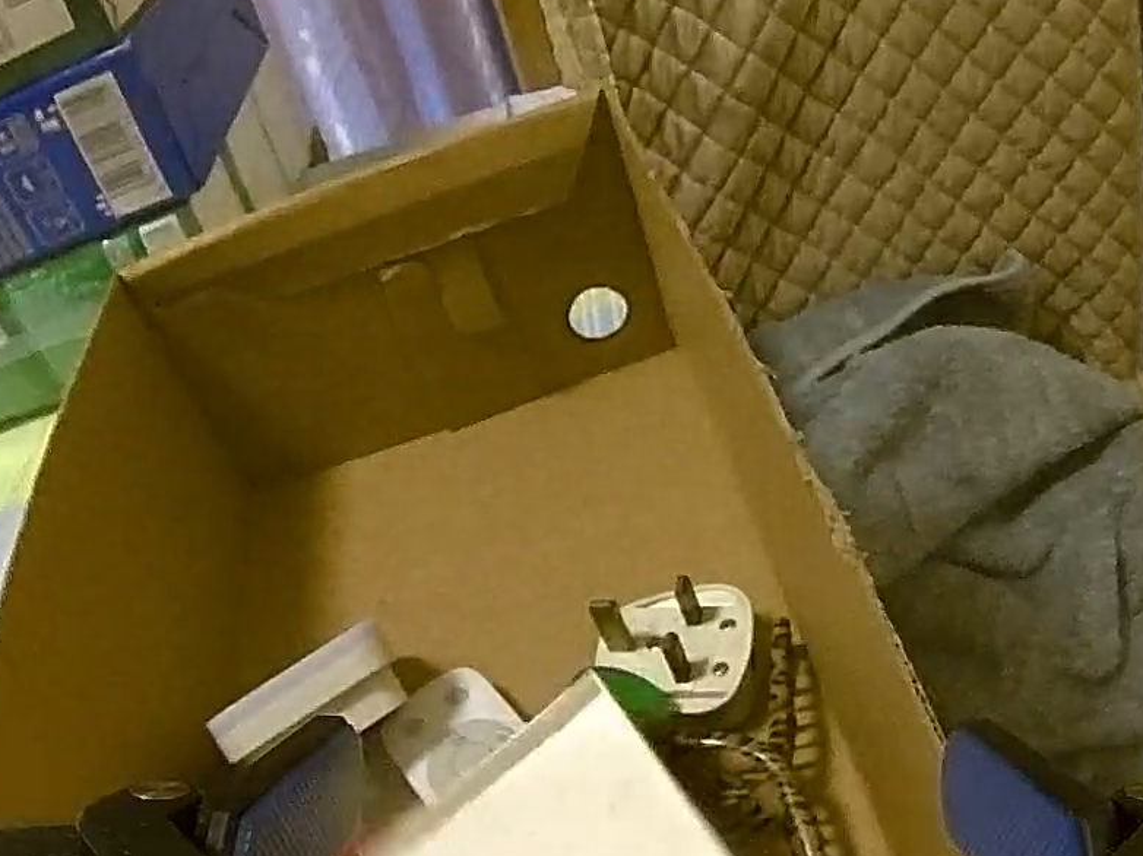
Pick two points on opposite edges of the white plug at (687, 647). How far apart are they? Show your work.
True size ≈ 5.1 cm
Opposite edges: (594, 653), (758, 644)
Size in pixels = √((758 − 594)² + (653 − 644)²) = 164 px
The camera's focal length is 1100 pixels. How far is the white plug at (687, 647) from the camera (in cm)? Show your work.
Depth = focal length × true size / size in pixels = 1100 × 5.1 / 164 = 34.2 cm
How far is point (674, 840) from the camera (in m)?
0.264
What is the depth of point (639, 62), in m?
0.666
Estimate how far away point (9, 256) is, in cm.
51.5
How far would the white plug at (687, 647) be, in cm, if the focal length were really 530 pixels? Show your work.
Depth = focal length × true size / size in pixels = 530 × 5.1 / 164 = 16.5 cm
